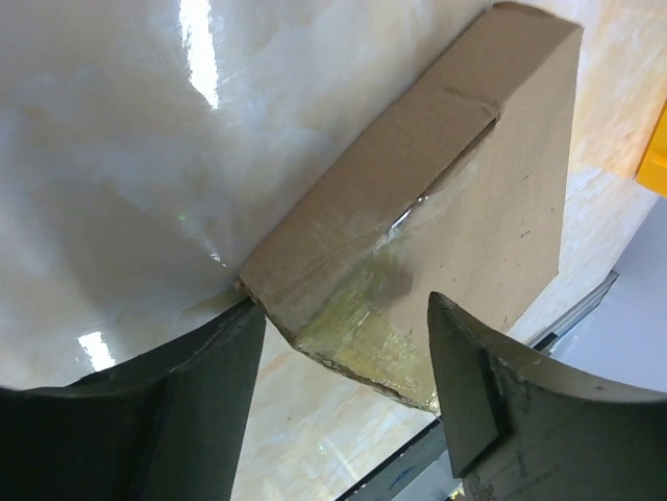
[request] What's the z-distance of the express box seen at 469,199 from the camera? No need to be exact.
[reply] 0.14 meters
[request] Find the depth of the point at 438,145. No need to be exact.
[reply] 0.12 meters
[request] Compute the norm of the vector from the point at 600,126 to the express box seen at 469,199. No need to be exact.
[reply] 0.20 meters
